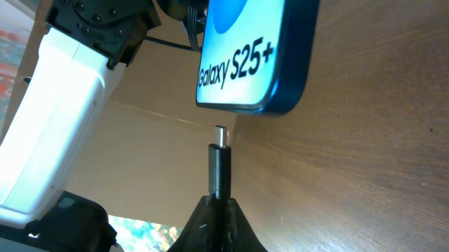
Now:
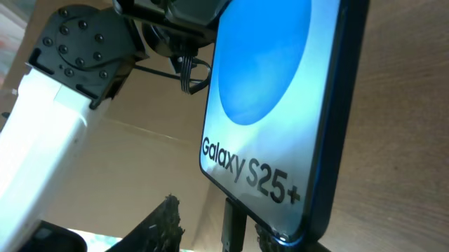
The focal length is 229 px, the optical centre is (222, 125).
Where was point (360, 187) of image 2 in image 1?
[388, 155]
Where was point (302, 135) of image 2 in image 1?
moved
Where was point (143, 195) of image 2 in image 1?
[157, 178]
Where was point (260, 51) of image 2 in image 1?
out of view
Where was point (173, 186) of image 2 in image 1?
[187, 168]
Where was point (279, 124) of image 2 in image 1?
moved
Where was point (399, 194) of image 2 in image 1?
[434, 158]
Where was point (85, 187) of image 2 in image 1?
[101, 171]
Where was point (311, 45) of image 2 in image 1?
out of view
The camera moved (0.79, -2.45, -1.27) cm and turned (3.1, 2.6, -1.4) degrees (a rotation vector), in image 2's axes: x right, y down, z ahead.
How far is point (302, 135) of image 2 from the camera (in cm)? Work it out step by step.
Match in image 1: it moved, so can't triangulate
Estimated depth ≈ 5.7 cm
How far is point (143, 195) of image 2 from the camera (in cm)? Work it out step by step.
Match in image 1: (157, 178)
Lens distortion: small
With the camera's turn undone = (157, 178) rotated by (-3.1, -2.6, 1.4) degrees = (143, 190)
Parallax in y = 190 − 195 = -5 px, too small to triangulate
Estimated depth ≈ 83.8 cm
